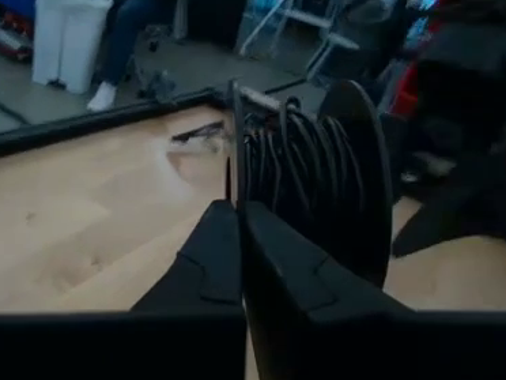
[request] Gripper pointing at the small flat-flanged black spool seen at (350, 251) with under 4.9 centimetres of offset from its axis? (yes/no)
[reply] yes
